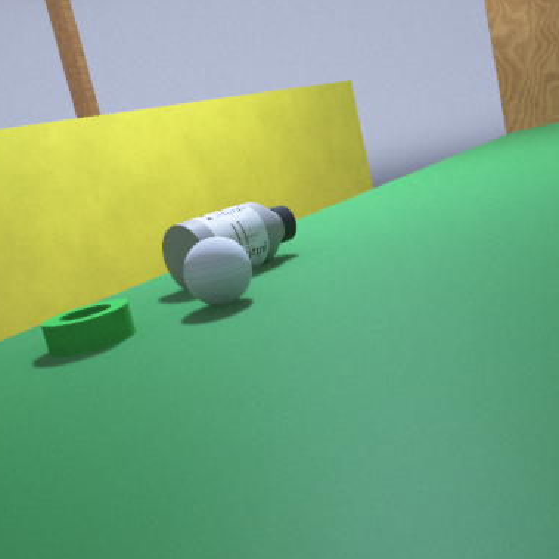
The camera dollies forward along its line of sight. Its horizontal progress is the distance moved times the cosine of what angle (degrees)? 10
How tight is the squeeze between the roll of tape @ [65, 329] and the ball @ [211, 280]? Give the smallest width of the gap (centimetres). 3.7
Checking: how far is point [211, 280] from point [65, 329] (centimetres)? 8.9
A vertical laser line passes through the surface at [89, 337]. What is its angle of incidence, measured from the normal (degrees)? 90
